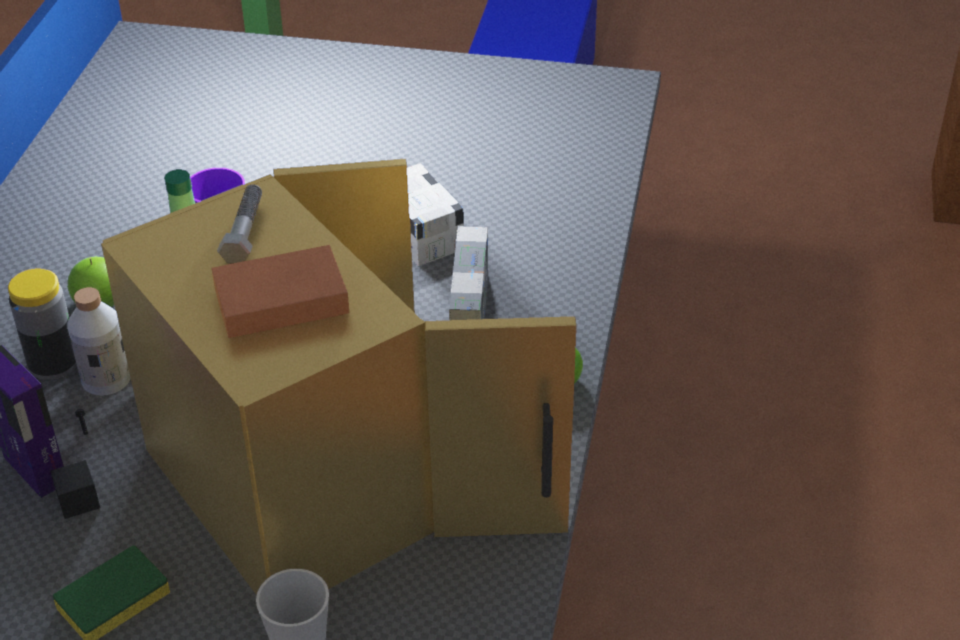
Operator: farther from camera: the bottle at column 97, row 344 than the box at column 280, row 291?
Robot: yes
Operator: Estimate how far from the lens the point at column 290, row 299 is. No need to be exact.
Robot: 1.5 m
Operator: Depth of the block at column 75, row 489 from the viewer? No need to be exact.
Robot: 1.8 m
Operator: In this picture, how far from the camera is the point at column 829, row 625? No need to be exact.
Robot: 2.5 m
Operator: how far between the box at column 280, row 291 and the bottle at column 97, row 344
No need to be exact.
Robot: 0.4 m
